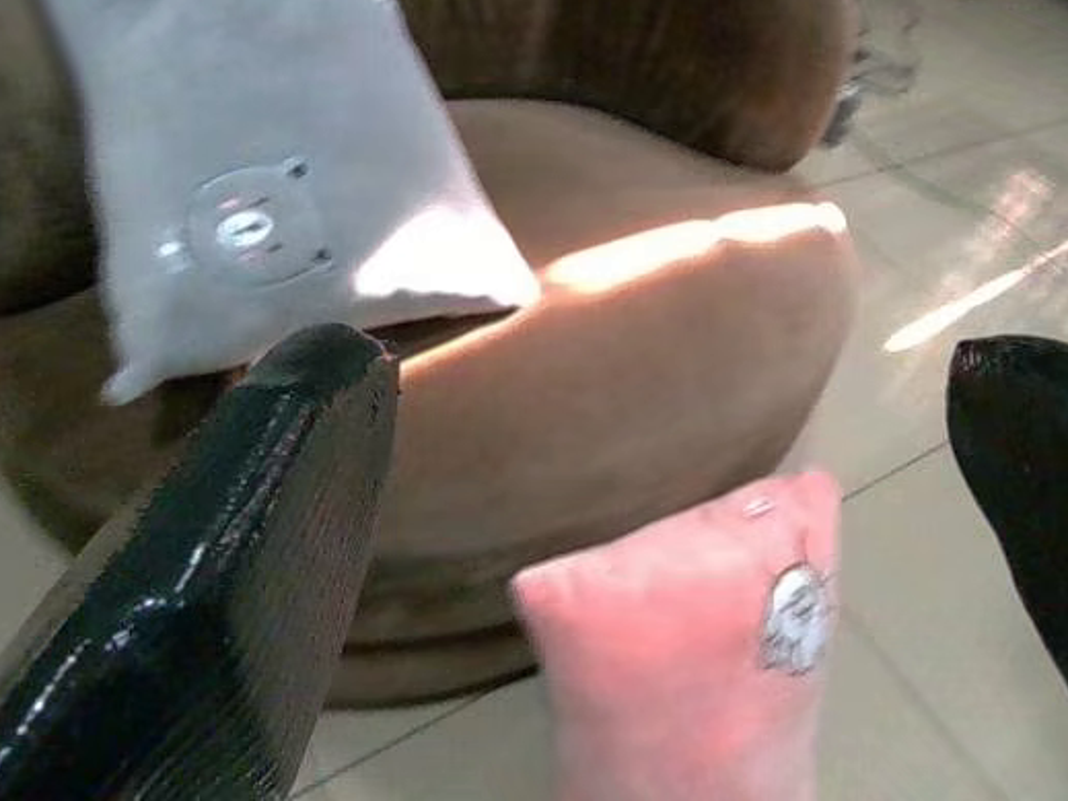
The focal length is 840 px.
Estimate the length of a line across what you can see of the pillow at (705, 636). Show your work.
Actual size ≈ 21.0 cm
Edges: (531, 636), (828, 636)
Size in pixels = 828 - 531 = 297 px
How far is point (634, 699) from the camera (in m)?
0.539
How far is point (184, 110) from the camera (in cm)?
49.0
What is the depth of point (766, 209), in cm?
81.2
